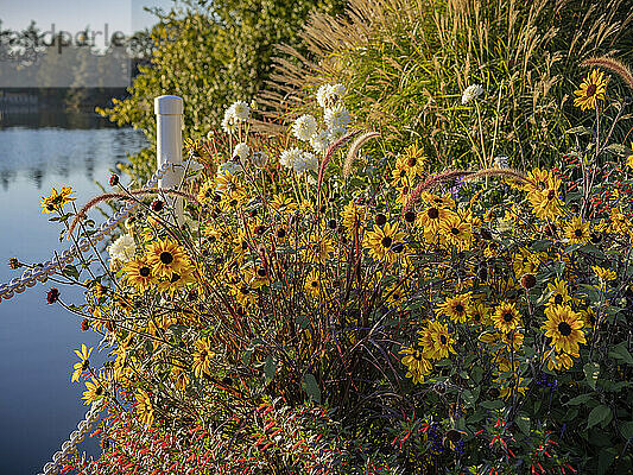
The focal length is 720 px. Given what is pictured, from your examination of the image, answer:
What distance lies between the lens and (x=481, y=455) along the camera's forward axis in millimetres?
1597

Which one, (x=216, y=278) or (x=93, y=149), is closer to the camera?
(x=216, y=278)

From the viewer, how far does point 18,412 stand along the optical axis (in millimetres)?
3694

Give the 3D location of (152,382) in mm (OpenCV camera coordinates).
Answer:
(-420, 373, 1831)

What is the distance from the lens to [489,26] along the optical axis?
3.47m

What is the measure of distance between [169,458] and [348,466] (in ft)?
1.46

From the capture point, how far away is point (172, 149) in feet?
9.37

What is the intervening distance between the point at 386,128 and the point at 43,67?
936 inches

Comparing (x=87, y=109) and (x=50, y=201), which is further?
(x=87, y=109)

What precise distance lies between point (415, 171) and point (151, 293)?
76 cm

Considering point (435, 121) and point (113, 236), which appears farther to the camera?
point (113, 236)

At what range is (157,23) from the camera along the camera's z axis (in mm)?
6294

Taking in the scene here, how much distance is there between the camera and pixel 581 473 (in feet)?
5.25

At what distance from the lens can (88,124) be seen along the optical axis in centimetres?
2161

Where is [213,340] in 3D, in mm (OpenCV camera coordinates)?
(-252, 250, 1744)

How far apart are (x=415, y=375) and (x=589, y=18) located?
2.77 meters

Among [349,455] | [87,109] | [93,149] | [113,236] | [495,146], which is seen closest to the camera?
[349,455]

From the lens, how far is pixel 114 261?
1887 mm

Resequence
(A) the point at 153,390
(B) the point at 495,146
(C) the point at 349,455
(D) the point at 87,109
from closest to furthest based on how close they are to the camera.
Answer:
(C) the point at 349,455 < (A) the point at 153,390 < (B) the point at 495,146 < (D) the point at 87,109

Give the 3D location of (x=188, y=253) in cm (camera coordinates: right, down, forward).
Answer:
(-30, 4, 169)

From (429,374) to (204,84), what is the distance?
446cm

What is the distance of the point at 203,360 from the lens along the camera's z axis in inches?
63.1

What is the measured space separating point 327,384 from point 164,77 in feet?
15.6
